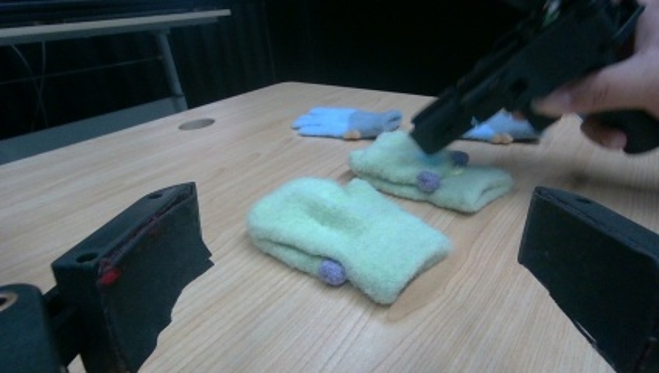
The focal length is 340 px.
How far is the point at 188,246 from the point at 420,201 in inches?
7.48

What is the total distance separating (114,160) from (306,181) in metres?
0.267

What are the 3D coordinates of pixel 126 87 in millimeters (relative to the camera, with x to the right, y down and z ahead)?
(-1009, -493, 1667)

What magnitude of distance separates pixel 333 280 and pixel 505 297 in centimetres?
8.6

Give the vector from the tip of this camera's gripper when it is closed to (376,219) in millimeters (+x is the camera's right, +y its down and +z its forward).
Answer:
(18, 12, 87)

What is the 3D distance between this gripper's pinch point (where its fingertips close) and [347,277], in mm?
74

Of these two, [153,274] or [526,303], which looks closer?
[153,274]

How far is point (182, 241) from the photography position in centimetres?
8.7

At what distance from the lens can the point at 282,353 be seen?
14.9 centimetres

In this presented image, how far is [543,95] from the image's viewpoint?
20.2 cm

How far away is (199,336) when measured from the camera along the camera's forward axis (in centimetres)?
16.0

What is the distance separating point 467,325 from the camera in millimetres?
154

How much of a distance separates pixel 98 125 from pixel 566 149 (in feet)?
5.461

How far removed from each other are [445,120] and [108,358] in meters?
0.217

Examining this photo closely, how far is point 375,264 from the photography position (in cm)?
17.0

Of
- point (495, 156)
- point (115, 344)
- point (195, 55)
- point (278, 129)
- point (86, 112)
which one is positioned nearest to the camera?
point (115, 344)

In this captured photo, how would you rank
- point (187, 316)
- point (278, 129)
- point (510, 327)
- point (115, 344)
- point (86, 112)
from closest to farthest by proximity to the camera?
point (115, 344) < point (510, 327) < point (187, 316) < point (278, 129) < point (86, 112)

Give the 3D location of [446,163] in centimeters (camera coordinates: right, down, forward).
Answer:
(8.9, -1.8, 25.7)

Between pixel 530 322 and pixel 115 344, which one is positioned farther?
pixel 530 322

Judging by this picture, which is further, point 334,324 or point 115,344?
point 334,324

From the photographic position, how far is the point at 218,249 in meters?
0.219

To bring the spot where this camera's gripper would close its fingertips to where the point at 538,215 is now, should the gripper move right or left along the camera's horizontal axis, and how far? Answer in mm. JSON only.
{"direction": "right", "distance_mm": 42}

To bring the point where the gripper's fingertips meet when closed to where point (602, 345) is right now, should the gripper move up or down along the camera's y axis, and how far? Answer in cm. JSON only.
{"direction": "down", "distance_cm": 2.4}

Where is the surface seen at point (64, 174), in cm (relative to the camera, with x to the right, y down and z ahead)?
(-27.8, -1.3, 35.1)

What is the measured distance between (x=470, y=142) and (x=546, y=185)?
0.096m

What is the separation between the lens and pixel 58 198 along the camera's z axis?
303 mm

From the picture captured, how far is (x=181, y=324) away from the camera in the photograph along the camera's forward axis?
0.550 ft
